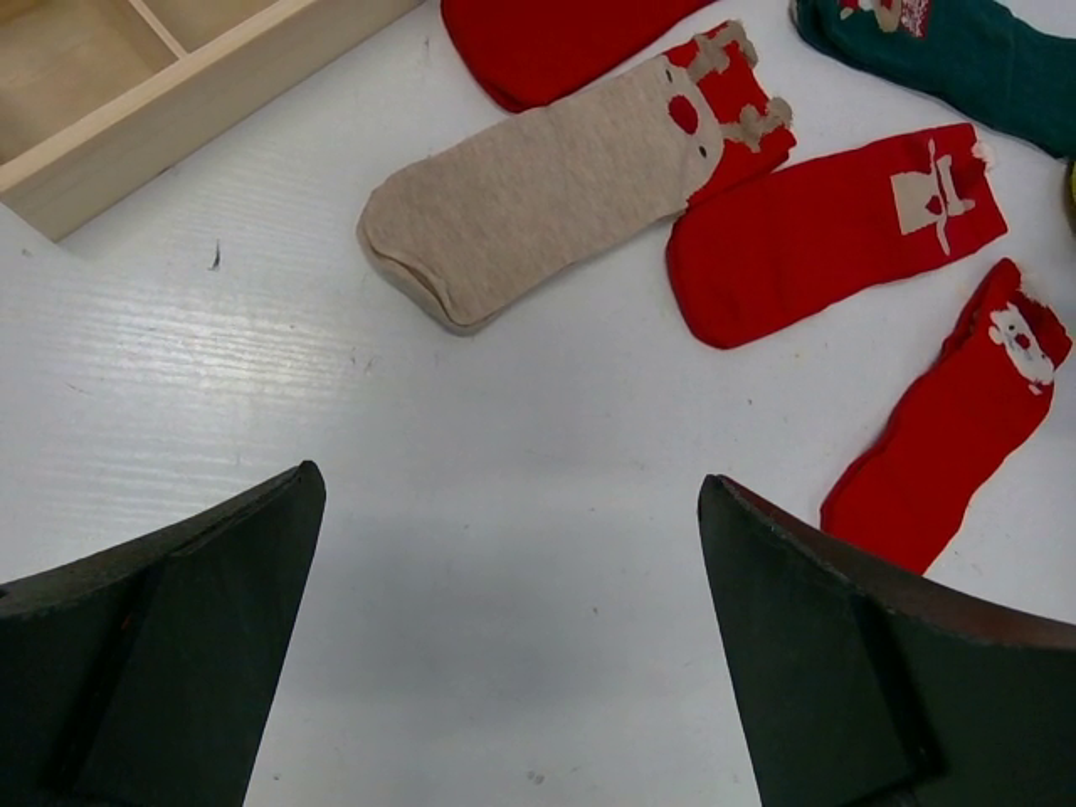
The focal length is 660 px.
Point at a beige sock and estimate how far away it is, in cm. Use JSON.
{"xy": [538, 194], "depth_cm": 31.9}
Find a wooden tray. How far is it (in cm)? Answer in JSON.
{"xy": [202, 105], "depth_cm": 26.0}
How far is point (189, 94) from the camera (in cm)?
24.8
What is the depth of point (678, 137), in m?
0.342
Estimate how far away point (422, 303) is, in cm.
30.7
